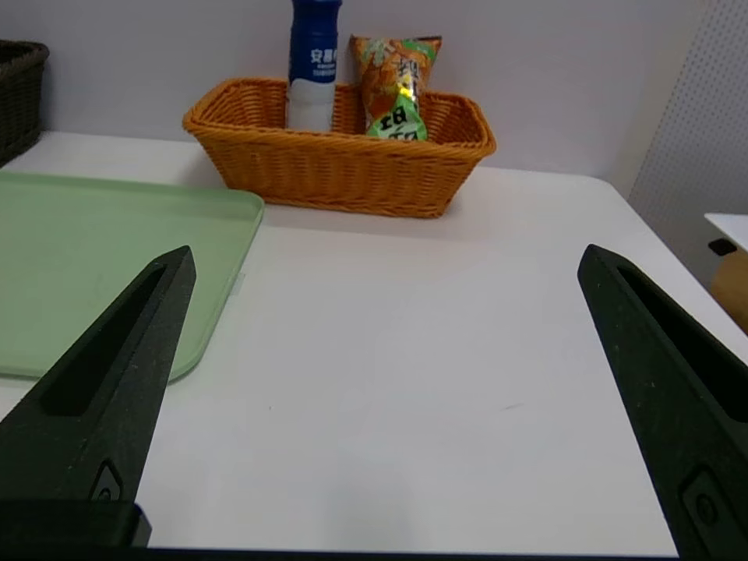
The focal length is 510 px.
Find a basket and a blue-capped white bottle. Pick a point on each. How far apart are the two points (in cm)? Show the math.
Basket: pixel (342, 170), depth ≈ 47.6 cm
Blue-capped white bottle: pixel (308, 115), depth ≈ 50.3 cm
Gap across the image ≈ 6.9 cm
Depth gap = 50.3 − 47.6 = 2.7 cm
Straight-line distance = √(gap across the image² + depth gap²) = √(6.9² + 2.7²) = 7.4 cm
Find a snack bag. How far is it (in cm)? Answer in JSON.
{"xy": [394, 61], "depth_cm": 51.9}
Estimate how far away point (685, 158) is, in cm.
135.8
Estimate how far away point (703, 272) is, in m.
1.569
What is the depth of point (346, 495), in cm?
25.4
